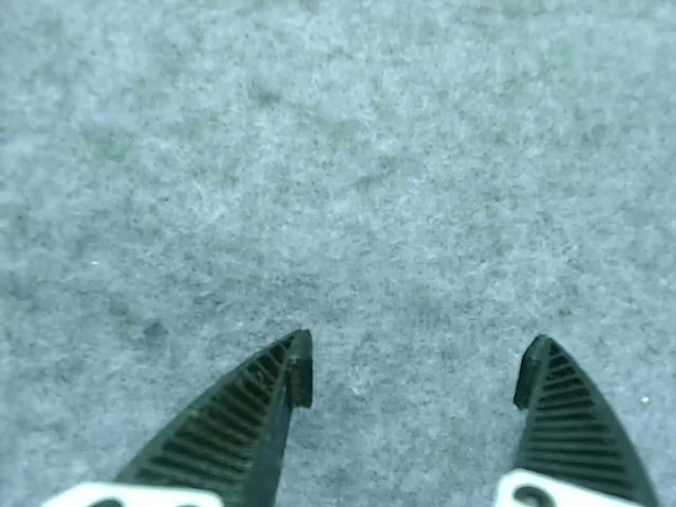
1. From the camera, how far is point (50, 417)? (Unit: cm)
Looks like 12.8 centimetres.
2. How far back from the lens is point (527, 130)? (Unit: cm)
Depth: 14.4 centimetres.
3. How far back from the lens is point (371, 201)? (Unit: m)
Depth: 0.138 metres.
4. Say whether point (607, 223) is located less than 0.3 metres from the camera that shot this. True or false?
true
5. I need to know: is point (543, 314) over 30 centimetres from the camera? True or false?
false
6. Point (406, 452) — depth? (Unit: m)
Roughly 0.134 metres from the viewpoint.
